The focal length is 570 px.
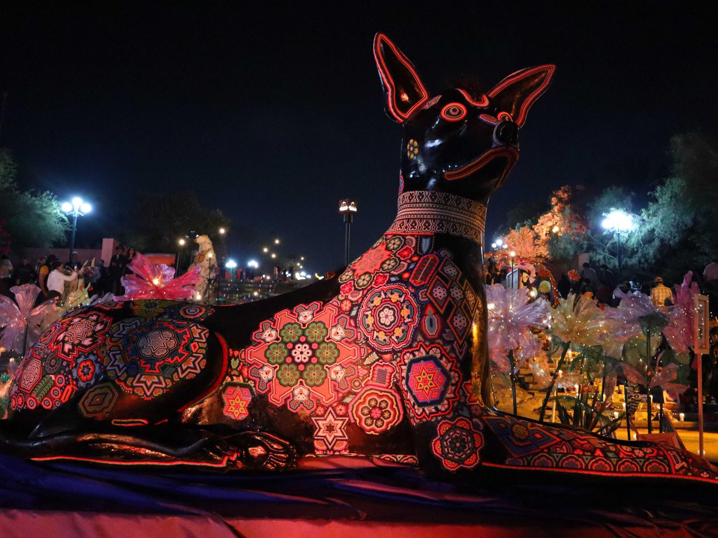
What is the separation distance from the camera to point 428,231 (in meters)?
2.67

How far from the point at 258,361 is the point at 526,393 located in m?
5.81

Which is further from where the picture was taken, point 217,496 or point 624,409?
point 624,409

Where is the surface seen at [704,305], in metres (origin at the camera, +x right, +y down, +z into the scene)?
(1.99, 0.21, 3.35)

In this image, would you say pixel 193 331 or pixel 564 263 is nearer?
pixel 193 331

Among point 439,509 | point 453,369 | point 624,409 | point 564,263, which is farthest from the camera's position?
point 564,263

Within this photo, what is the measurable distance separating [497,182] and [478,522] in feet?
5.17

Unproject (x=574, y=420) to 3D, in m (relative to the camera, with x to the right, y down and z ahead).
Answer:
(1.44, 1.02, 3.85)

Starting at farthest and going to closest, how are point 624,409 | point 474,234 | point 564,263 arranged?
point 564,263, point 624,409, point 474,234

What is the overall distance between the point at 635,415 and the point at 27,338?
7336 millimetres

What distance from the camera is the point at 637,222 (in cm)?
2872

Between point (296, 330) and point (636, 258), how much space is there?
2908 centimetres

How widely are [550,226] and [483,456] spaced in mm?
38719

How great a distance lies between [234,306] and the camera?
283 cm

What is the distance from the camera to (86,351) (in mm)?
2519

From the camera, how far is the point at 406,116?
114 inches

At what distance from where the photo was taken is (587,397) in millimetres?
3976

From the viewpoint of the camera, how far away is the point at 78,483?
6.85 ft

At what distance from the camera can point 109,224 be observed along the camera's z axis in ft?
182

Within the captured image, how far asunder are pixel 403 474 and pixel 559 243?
37703mm

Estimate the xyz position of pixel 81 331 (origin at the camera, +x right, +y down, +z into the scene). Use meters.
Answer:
(-1.27, 0.29, 2.58)

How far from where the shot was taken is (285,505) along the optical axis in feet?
6.50
